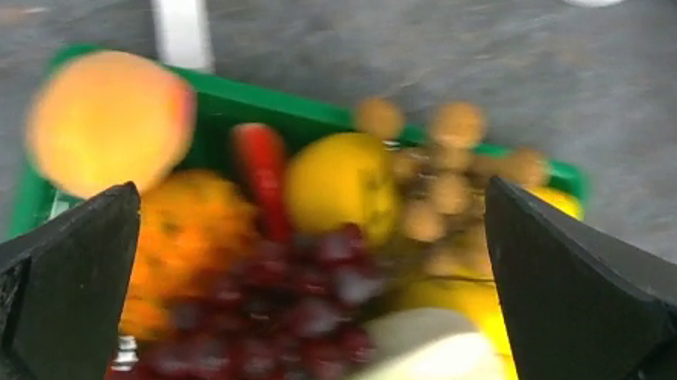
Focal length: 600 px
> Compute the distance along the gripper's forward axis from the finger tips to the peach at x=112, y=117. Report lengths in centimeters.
10.5 centimeters
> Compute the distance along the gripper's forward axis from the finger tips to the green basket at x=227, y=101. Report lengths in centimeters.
16.2 centimeters
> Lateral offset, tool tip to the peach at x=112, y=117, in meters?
left: 0.097 meters
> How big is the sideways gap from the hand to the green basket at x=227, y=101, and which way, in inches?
left: 2.1 inches
